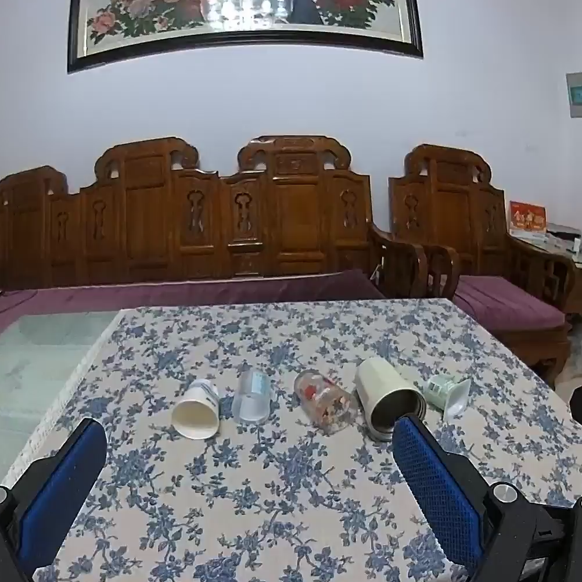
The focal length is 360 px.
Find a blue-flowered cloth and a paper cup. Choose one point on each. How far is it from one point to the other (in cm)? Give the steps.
Blue-flowered cloth: at (275, 530), depth ≈ 35.8 cm
Paper cup: at (194, 417), depth ≈ 50.5 cm
Gap in the image plane ≈ 14.8 cm
Depth gap = 50.5 - 35.8 = 14.7 cm
Total distance = sqrt(gap in the image plane^2 + depth gap^2) = sqrt(14.8^2 + 14.7^2) = 20.9 cm
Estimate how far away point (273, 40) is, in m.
1.331
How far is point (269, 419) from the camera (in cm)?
55.7
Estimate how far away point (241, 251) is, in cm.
160.6
